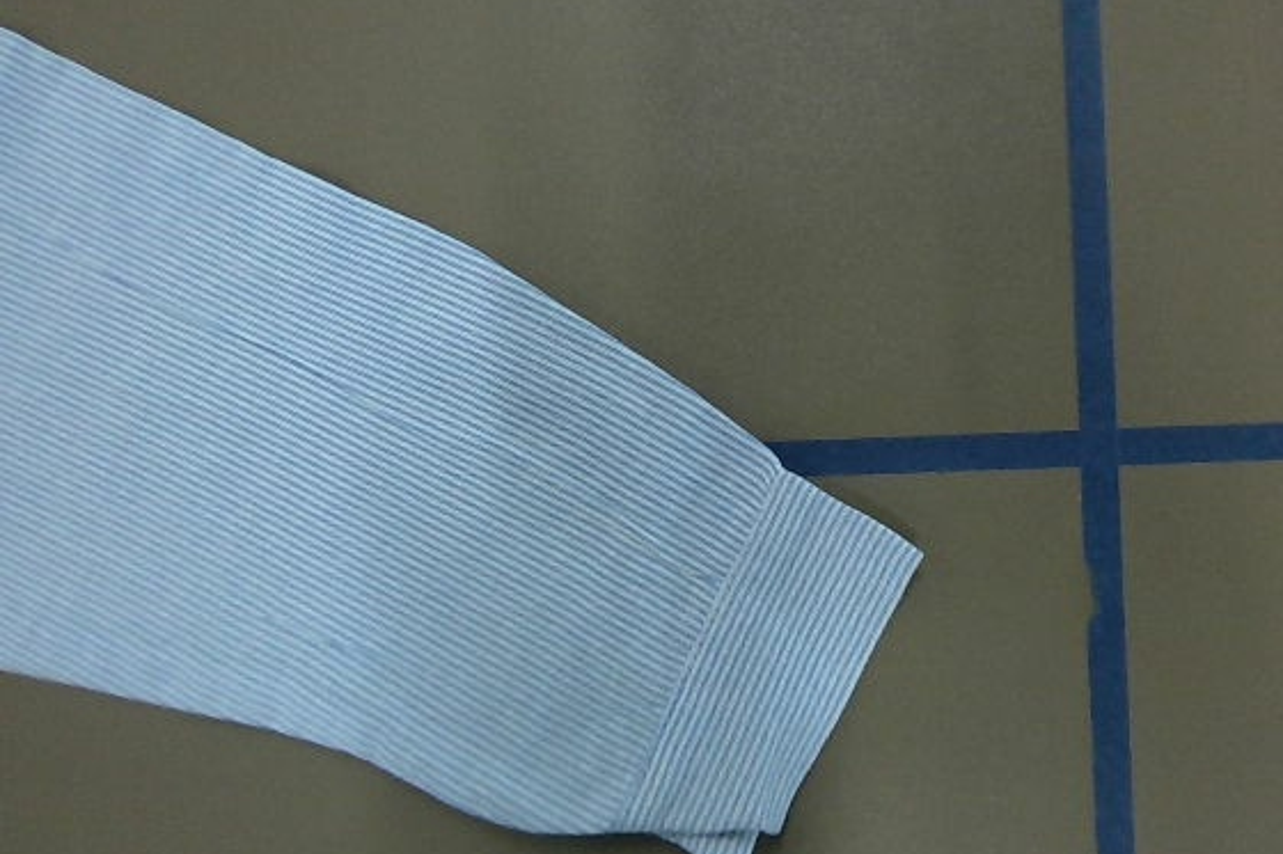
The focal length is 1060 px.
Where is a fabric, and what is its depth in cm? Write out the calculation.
Position in the image: (337, 491)
Edges: (259, 724), (478, 255)
Span in the image = sqrt((478 - 259)^2 + (724 - 255)^2) = 518 px
Physical span: about 14.5 cm
Depth = focal length * physical span / span in the image = 1060 * 14.5 / 518 = 29.7 cm
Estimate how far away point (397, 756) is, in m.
0.290
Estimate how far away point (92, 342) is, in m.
0.305
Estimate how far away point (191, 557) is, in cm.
30.2
